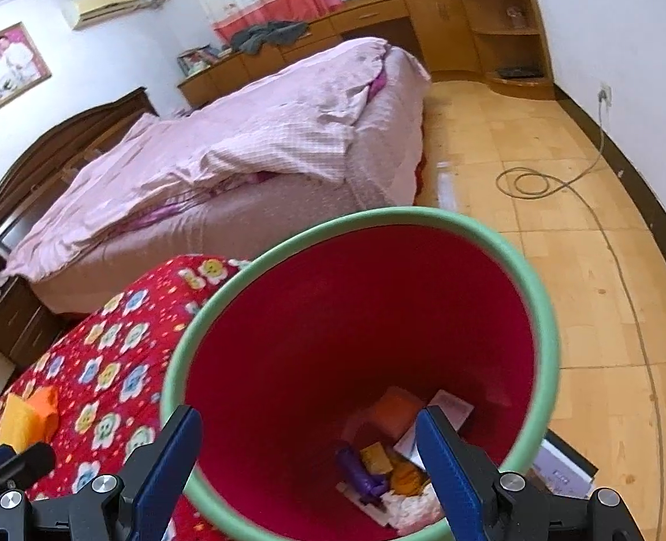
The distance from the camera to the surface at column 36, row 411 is 10.0 in.
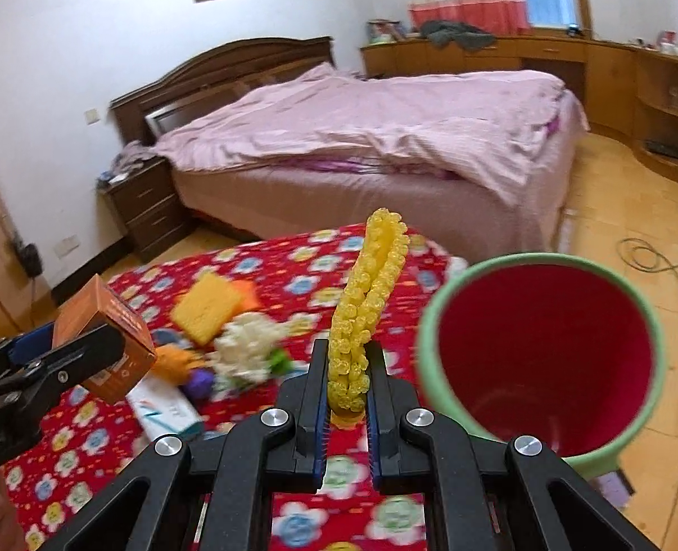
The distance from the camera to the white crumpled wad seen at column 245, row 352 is 12.2 in.
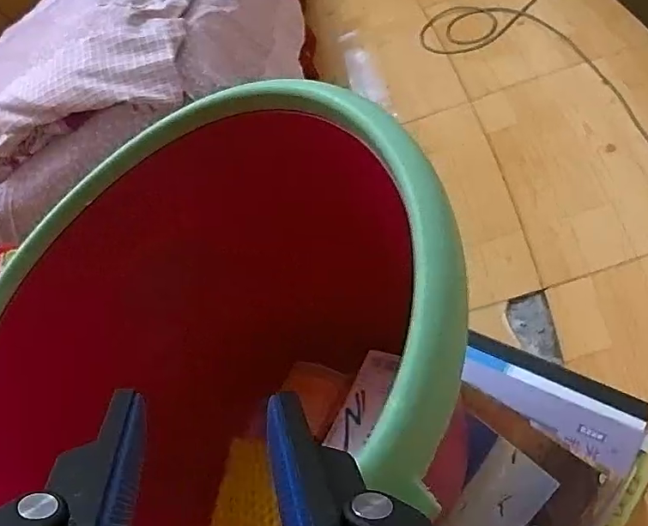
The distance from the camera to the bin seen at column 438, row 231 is 6.4 in.
